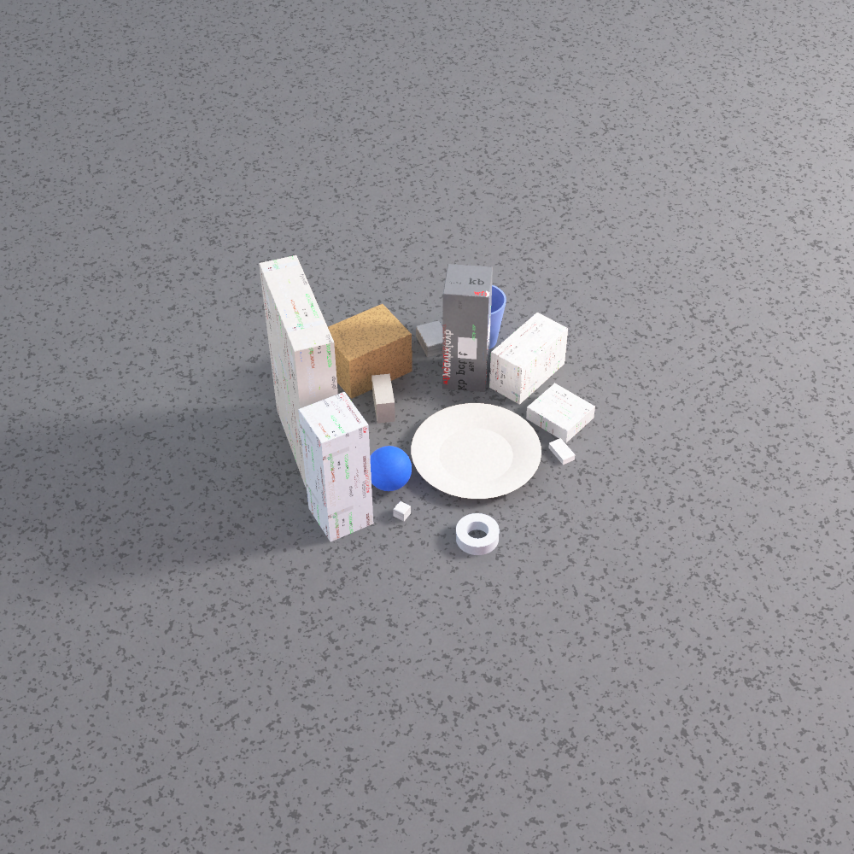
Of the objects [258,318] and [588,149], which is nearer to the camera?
[258,318]

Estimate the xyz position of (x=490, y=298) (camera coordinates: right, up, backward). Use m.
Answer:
(0.097, 0.196, -2.013)

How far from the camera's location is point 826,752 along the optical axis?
165.2cm

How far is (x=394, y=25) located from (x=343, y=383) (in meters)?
1.14

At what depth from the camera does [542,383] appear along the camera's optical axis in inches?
82.97

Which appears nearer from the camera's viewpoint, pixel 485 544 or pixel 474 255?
pixel 485 544

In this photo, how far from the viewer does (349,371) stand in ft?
6.70

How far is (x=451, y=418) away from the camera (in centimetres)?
204.0

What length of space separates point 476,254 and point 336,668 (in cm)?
88.5

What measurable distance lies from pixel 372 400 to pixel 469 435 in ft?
0.56

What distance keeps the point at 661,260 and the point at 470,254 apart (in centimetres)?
33.7

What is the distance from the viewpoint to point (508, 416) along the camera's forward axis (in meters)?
2.04

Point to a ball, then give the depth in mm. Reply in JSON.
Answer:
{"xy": [389, 468], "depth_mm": 1906}

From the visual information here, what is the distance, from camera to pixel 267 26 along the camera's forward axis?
9.458 feet

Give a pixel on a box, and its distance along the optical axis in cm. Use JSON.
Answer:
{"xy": [528, 358], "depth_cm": 203.6}

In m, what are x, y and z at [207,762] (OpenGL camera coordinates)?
(-0.274, -0.418, -1.646)

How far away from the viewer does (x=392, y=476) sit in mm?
1908

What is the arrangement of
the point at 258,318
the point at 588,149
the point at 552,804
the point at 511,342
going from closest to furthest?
the point at 552,804 < the point at 511,342 < the point at 258,318 < the point at 588,149

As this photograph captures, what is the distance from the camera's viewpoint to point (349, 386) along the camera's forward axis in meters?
2.07
